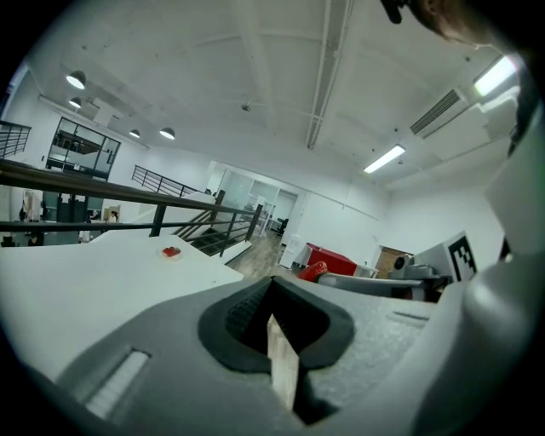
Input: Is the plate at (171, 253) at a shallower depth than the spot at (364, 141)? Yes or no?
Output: yes
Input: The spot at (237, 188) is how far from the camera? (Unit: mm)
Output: ~5933 mm
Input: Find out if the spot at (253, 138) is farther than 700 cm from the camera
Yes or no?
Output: no
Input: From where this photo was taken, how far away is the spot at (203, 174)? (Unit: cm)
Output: ~436.6 cm
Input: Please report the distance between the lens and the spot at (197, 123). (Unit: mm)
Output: ~4069 mm
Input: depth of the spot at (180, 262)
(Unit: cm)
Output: ~59.2 cm
